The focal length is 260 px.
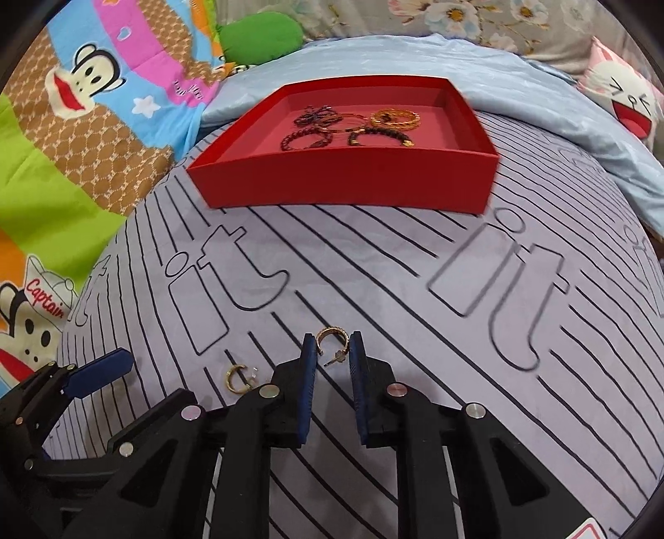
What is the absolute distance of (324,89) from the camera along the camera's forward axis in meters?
0.293

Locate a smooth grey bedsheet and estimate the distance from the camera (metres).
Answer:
(415, 299), 0.134 metres

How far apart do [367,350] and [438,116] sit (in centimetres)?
30.0

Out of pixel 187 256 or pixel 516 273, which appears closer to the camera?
pixel 516 273

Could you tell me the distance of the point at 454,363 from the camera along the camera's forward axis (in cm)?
11.2

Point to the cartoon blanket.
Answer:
(45, 299)

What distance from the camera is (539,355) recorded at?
3.96 inches

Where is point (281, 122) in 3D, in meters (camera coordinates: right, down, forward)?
(-0.074, -0.223, 0.310)

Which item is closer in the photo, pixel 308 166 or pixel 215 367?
pixel 215 367

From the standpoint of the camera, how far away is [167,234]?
21.3cm

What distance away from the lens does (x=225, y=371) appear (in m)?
0.130

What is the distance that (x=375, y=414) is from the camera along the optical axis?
71mm

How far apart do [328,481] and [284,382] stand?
59mm

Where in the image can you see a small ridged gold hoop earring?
(329, 339)

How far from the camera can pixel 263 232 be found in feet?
0.603

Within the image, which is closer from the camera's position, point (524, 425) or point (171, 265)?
point (524, 425)

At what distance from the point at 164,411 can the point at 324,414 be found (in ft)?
0.247

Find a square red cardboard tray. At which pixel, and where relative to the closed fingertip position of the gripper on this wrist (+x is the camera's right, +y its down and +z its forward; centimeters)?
(344,182), offset (0.6, -10.2, 3.6)

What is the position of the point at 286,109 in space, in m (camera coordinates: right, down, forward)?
(-0.070, -0.252, 0.317)

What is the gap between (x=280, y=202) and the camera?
19.5 centimetres

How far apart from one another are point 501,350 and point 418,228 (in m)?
0.093
